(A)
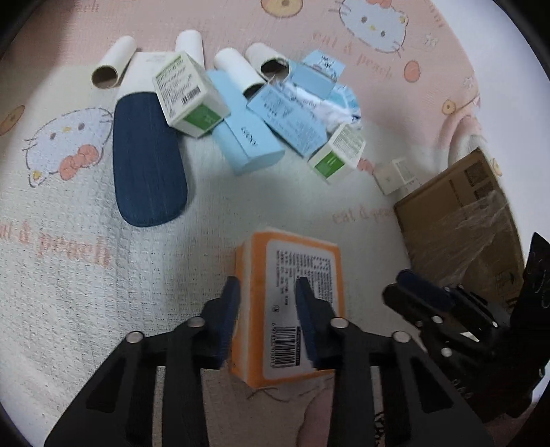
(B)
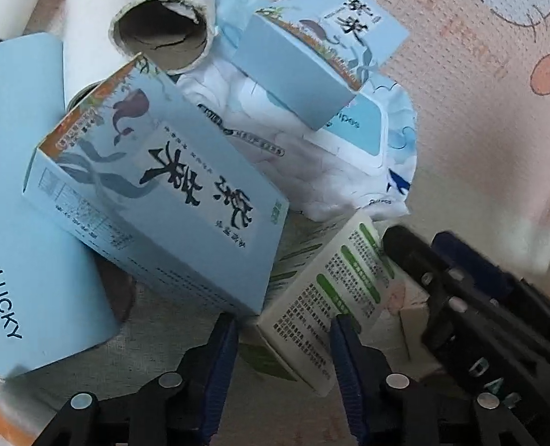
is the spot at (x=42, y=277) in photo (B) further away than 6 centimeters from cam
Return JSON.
{"estimate": true}

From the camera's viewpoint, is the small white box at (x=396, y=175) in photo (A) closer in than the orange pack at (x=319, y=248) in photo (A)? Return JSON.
{"estimate": false}

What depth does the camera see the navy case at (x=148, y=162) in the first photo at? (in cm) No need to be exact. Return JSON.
{"estimate_cm": 13}

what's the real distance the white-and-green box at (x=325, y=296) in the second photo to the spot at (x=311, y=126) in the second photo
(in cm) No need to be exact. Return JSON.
{"estimate_cm": 8}

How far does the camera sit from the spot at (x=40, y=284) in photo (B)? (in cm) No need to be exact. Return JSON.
{"estimate_cm": 8}

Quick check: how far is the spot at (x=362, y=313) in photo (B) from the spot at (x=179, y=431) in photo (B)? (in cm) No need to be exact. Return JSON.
{"estimate_cm": 10}

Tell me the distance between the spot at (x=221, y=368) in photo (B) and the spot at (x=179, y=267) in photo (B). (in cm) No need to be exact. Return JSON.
{"estimate_cm": 3}

